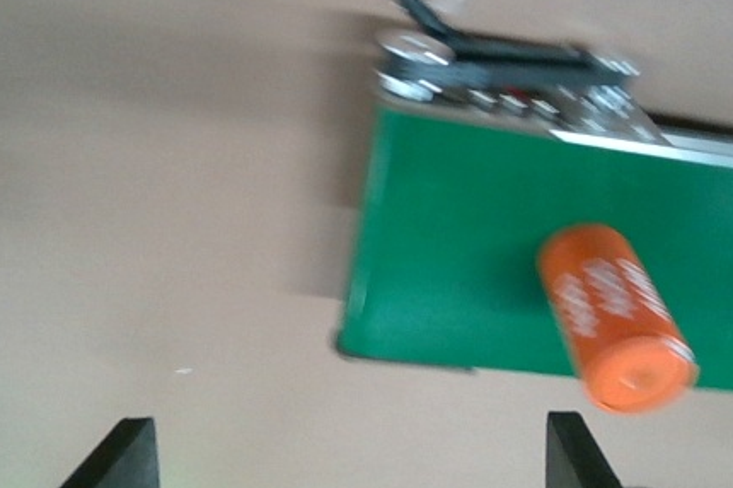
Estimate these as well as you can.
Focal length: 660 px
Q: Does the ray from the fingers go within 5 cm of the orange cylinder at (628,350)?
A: No
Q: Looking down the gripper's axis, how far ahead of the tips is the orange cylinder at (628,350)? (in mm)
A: 109 mm
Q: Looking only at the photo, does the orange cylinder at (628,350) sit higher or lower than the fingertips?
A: Higher
